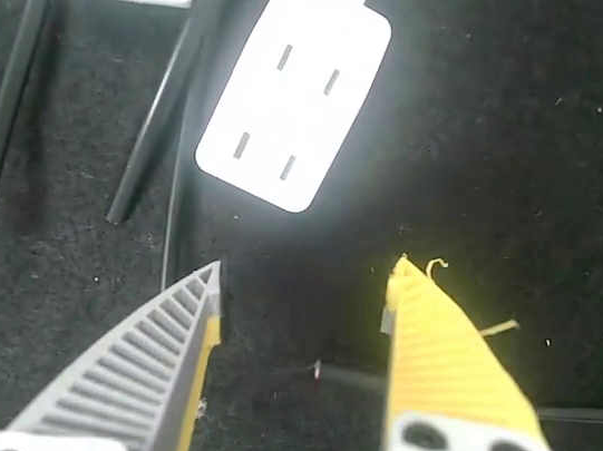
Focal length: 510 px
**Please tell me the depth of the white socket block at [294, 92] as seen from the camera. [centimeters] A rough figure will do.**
It's roughly 11cm from the lens.

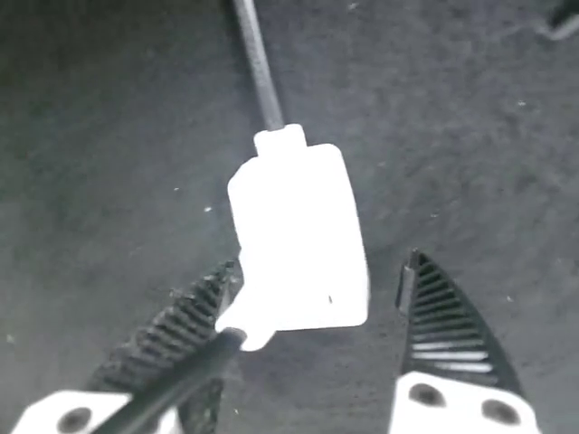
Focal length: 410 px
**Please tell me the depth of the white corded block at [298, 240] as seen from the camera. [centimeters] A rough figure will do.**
It's roughly 12cm from the lens.

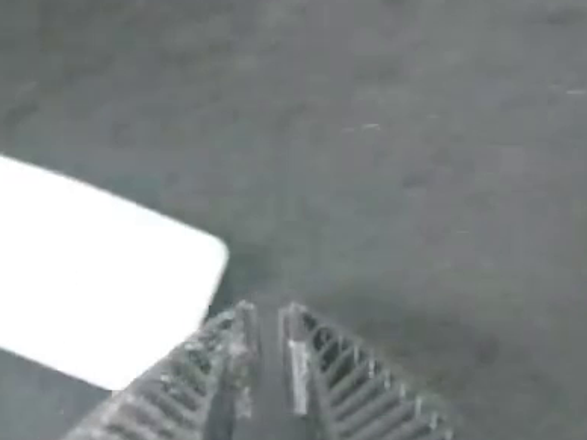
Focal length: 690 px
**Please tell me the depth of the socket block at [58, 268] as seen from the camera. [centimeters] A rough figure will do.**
It's roughly 13cm from the lens.

